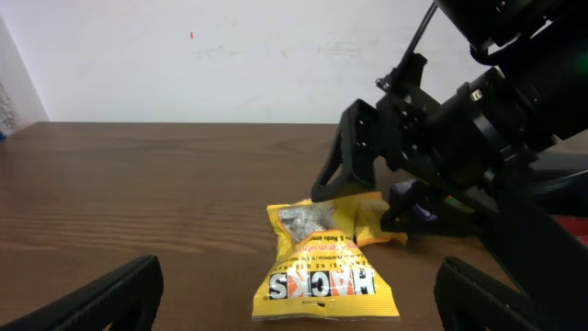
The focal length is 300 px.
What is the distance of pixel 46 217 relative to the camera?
36.5cm

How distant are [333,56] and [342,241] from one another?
0.39 metres

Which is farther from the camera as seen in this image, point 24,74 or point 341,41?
point 24,74

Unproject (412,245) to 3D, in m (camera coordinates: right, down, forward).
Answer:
(0.128, 0.087, 0.329)

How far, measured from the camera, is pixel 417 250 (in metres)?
0.32

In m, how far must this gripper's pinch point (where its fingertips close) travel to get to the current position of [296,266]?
0.17

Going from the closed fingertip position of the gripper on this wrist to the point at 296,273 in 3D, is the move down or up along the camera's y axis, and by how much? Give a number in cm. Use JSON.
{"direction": "down", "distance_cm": 5.6}

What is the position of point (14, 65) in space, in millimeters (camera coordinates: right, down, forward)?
(-540, -192, 566)

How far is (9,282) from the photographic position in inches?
11.22

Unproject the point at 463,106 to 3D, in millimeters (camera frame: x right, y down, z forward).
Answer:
(97, -35, 172)

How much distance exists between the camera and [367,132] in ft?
0.69

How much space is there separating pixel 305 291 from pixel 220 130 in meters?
0.41

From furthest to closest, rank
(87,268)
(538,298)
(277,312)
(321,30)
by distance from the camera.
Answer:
(321,30) → (87,268) → (538,298) → (277,312)

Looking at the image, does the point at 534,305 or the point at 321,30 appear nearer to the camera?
the point at 534,305

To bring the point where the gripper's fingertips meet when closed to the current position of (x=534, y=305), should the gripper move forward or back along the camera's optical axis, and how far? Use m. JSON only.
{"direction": "back", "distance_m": 0.032}

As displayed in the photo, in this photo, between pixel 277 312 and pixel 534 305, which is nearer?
pixel 534 305

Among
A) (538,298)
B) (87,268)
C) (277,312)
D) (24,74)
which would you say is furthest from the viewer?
(24,74)

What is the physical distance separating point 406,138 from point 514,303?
141 millimetres

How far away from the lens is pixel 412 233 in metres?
0.26

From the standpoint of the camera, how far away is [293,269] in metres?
0.25

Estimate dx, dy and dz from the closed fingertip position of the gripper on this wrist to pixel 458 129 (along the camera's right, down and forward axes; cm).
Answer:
(9.7, -5.5, 8.0)

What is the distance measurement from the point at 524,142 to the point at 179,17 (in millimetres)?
546

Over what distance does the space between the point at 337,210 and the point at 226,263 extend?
0.420ft

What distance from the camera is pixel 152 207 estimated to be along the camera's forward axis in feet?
1.26

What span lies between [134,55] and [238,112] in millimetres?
217

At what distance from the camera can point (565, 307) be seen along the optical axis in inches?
9.24

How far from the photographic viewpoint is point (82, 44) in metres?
0.55
